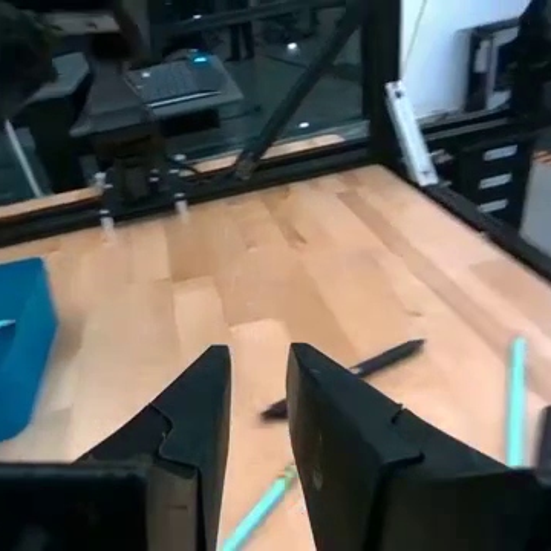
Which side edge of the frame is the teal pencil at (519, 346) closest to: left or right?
Right.
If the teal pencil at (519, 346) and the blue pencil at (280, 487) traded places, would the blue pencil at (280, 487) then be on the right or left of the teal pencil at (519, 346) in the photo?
Right.
